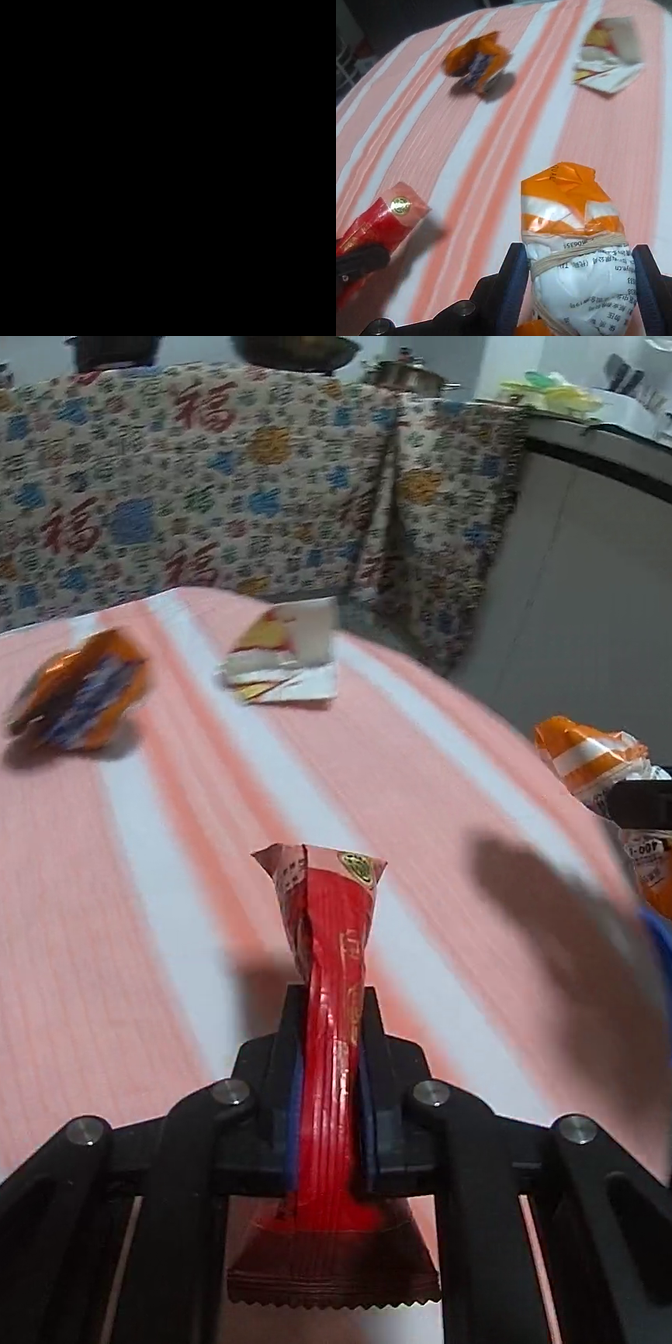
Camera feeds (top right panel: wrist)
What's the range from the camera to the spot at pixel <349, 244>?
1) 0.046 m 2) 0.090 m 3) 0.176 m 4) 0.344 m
3)
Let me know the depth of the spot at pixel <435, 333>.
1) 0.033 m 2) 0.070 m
2)
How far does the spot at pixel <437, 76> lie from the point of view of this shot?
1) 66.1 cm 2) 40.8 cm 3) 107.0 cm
2)
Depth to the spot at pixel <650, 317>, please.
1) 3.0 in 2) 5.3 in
1)
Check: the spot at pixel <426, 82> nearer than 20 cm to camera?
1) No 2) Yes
1)
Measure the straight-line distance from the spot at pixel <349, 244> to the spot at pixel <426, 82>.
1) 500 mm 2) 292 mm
2)
